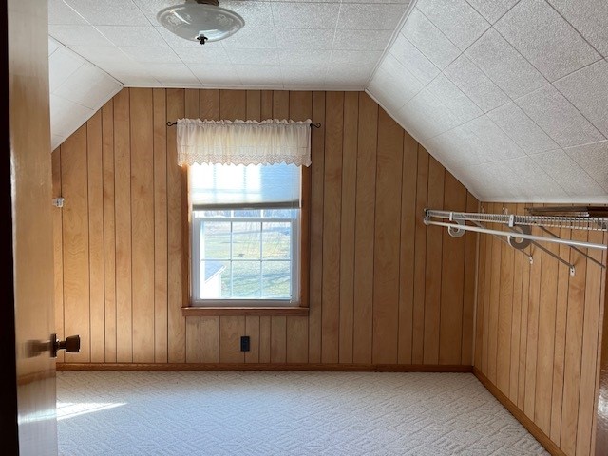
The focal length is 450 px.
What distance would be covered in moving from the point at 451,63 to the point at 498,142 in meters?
0.53

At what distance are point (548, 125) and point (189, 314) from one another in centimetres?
266

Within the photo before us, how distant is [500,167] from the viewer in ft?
8.36

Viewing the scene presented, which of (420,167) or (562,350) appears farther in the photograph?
(420,167)

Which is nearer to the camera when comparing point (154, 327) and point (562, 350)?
point (562, 350)

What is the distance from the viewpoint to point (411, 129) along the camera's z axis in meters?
3.24

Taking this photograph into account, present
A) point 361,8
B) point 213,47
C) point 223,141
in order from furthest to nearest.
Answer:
point 223,141 > point 213,47 > point 361,8

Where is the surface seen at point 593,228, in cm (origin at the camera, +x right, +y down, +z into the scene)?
(118, 0, 182)

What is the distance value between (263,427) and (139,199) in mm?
1855

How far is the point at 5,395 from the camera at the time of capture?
750 mm

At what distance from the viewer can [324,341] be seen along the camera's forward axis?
3426 millimetres

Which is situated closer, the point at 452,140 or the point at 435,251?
the point at 452,140

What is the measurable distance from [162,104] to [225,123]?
493mm

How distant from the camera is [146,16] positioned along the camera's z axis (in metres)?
2.10

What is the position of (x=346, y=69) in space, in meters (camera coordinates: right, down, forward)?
(0.27, -1.01, 2.85)

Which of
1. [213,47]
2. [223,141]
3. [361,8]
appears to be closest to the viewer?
[361,8]

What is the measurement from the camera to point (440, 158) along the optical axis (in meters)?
3.25

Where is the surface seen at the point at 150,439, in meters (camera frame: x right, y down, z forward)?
(-0.85, 1.18, 2.48)

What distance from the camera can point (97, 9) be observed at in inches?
80.0

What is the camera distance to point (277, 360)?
343 cm

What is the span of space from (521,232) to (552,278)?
0.39 m

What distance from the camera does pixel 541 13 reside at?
1383 millimetres

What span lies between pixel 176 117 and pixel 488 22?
2.34 metres
